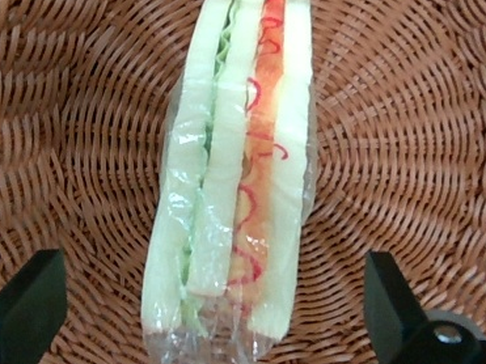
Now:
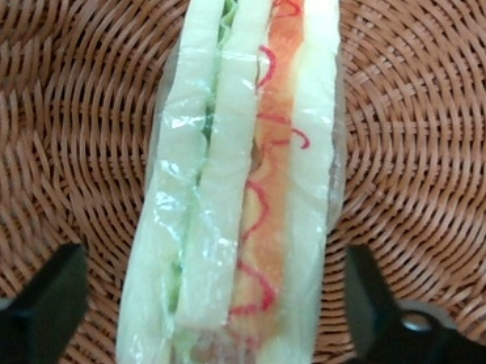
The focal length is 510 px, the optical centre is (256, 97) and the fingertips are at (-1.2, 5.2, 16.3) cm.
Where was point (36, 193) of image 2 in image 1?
[52, 201]
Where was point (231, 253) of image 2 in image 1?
[229, 236]
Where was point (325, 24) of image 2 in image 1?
[300, 60]
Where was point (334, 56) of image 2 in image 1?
[308, 86]
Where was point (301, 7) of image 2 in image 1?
[281, 46]
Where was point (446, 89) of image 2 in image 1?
[402, 111]
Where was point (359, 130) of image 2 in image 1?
[331, 145]
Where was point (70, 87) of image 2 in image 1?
[83, 109]
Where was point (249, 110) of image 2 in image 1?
[240, 129]
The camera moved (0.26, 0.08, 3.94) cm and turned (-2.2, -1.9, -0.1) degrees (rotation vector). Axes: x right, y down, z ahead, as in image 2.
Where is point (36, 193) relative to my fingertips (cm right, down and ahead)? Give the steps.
Same point in image 1: (52, 201)
Lens distortion: small
Without the rotation = (52, 201) rotated by (2.2, 1.9, 0.1) degrees = (73, 179)
Shift in x = 73 - 36 = 37 px
Pixels from centre = 73 - 256 = -183 px
Depth = (focal length * move right - pixels from centre * move ahead) / shift = (510 * 0.26 - (-183) * 3.94) / 37 = (132.6 - (-721.02)) / 37 = 853.62 / 37 = 23.1 cm
Right of the camera = (x - centre x) * depth / focal length = (36 - 256) * 23.1 / 510 = -10.0 cm
Down from the camera = (y - centre y) * depth / focal length = (193 - 97) * 23.1 / 510 = 4.3 cm
Offset = (right, down, depth) - fingertips = (-10.0, 4.3, 23.1) - (-1.2, 5.2, 16.3) = (-8.8, -0.9, 6.8) cm
Between the fingers? no
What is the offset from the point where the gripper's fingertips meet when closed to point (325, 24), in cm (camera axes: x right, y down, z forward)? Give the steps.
Same point in image 1: (300, 60)
Lens distortion: small, but the point shifts too little to triangulate reliably
Depth ≈ 16.3 cm
Right of the camera = (x - centre x) * depth / focal length = (325 - 256) * 16.3 / 510 = 2.2 cm
Down from the camera = (y - centre y) * depth / focal length = (24 - 97) * 16.3 / 510 = -2.3 cm
Offset = (right, down, depth) - fingertips = (2.2, -2.3, 16.3) - (-1.2, 5.2, 16.3) = (3.4, -7.5, 0.0) cm
Between the fingers? no
